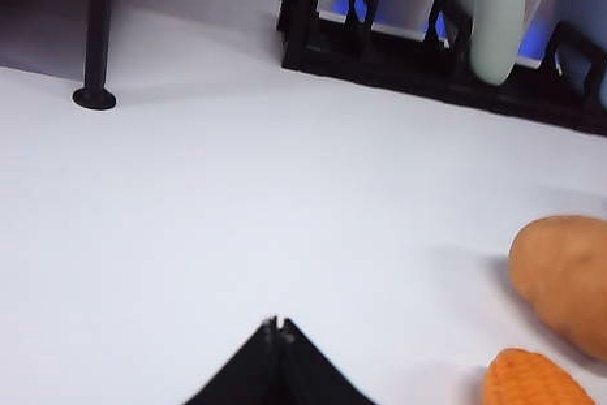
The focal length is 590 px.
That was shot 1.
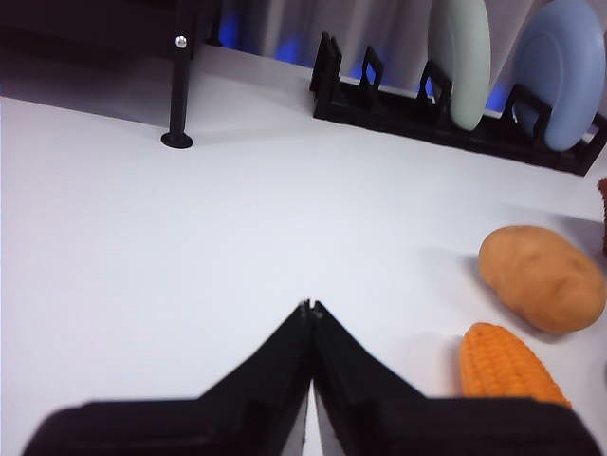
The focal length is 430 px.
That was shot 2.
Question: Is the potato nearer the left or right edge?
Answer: Right.

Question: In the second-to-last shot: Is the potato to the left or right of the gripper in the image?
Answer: Right.

